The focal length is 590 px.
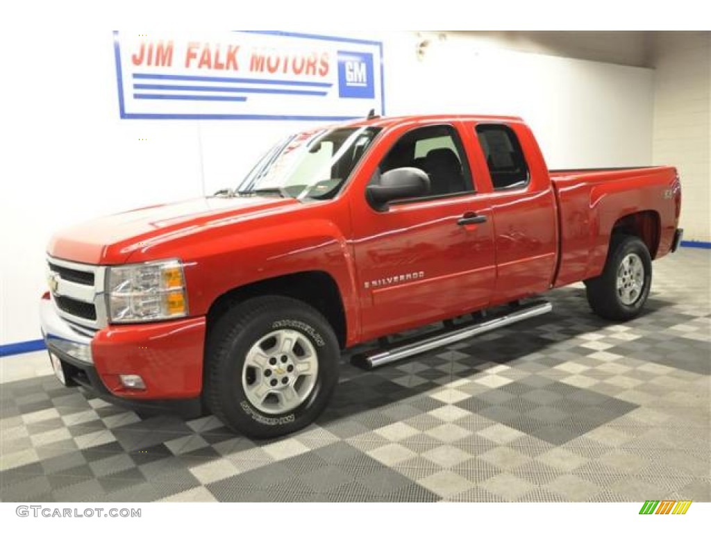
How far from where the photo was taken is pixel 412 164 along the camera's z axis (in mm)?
4129

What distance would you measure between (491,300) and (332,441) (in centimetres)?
159

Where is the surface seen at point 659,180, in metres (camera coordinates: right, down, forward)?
(2.65, -0.75, 5.16)

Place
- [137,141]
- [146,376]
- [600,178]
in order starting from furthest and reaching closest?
[137,141] → [600,178] → [146,376]

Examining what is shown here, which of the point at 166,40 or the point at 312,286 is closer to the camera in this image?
the point at 312,286

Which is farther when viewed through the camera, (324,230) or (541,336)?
(541,336)

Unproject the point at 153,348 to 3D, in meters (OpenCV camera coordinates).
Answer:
(-0.92, 0.37, 2.69)

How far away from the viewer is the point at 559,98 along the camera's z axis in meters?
9.16

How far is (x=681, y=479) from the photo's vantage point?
2527 mm

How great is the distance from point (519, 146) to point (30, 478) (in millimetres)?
3687

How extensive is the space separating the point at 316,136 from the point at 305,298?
3.98ft

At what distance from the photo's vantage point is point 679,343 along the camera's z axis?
14.6 feet

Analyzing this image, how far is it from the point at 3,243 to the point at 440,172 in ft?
12.3

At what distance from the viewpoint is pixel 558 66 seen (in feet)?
29.9

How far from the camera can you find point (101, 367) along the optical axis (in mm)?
2711

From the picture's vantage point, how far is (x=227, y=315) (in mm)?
2957

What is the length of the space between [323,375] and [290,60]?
4.19m

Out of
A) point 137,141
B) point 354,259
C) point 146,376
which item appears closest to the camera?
point 146,376

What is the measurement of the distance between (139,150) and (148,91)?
0.56 m

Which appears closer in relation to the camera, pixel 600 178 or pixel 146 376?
pixel 146 376

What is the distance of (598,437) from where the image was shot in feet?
9.71

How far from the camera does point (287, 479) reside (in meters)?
2.68

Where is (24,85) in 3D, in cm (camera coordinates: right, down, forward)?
(-277, -152, 495)
